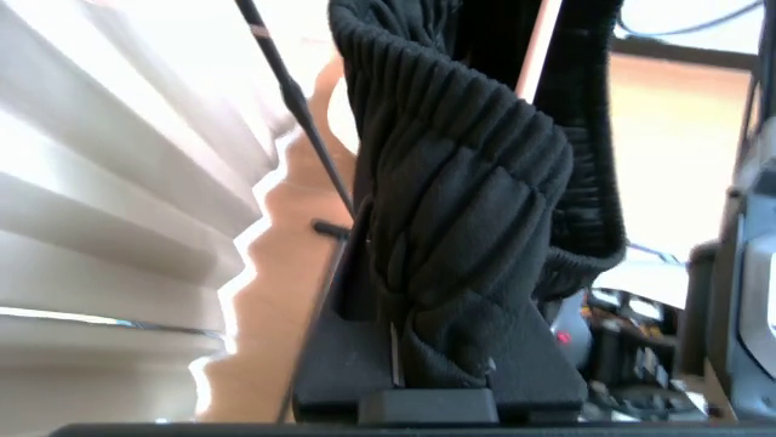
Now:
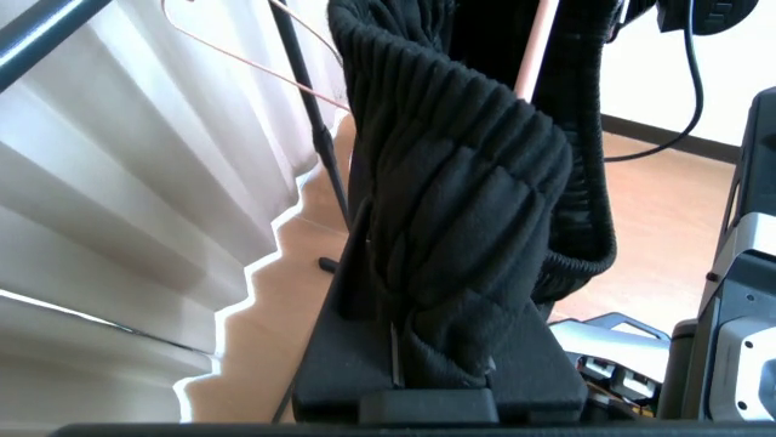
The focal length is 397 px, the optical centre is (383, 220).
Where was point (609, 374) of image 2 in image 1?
[616, 301]
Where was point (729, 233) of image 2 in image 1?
[750, 145]
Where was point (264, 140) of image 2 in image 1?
[234, 107]
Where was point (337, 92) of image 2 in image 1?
[304, 44]
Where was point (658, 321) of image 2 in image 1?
[661, 237]
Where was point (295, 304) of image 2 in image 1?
[296, 271]
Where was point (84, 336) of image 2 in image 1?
[84, 339]
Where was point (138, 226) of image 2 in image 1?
[116, 219]
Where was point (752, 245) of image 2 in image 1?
[773, 152]
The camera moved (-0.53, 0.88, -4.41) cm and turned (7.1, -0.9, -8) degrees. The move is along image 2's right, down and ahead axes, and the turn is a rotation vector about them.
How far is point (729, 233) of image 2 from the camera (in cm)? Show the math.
Same point in image 1: (750, 145)
Lens distortion: small
With the camera's turn undone = (750, 145) rotated by (-7.1, 0.9, 8) degrees = (762, 246)
Shift in x = 762 - 729 = 33 px
Pixels from centre = 762 - 383 = 379 px
Depth = (focal length * move right - pixels from centre * move ahead) / shift = (397 * (-0.53) - 379 * (-4.41)) / 33 = (-210.41 - (-1671.39)) / 33 = 1460.98 / 33 = 44.3 cm
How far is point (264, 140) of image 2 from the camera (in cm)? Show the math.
Same point in image 1: (234, 107)
Lens distortion: small
With the camera's turn undone = (234, 107) rotated by (-7.1, 0.9, 8) degrees = (259, 141)
Shift in x = 259 - 264 = -5 px, too small to triangulate
Estimated depth ~ 127.5 cm
